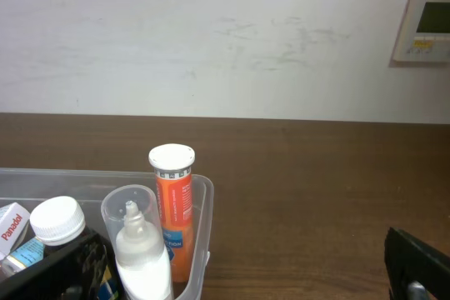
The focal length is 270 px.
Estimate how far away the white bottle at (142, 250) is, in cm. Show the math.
Physical size ≈ 2.9 cm
Edge pixels: (116, 253), (165, 248)
Size in pixels = √((165 − 116)² + (253 − 248)²) = 49 px
Depth = focal length × physical size / size in pixels = 270 × 2.9 / 49 = 16.0 cm
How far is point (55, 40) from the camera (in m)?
0.543
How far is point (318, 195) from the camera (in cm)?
39.0
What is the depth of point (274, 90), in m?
0.590
